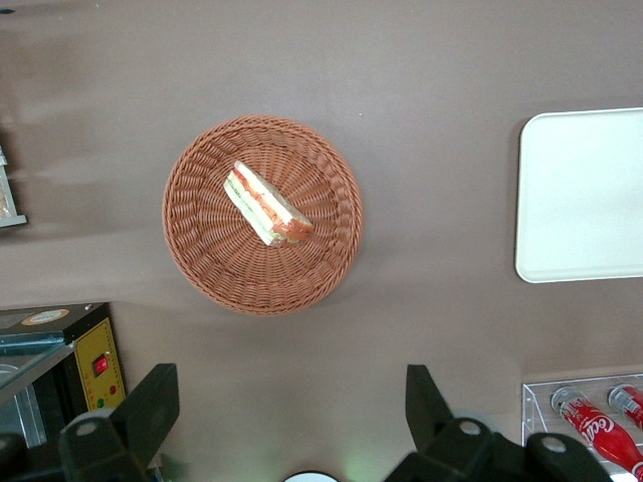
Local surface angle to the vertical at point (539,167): 89 deg
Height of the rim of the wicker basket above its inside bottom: 4cm
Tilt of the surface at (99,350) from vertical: 1 deg
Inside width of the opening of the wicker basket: 28cm
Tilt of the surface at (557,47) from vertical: 90 deg
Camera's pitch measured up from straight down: 11 deg
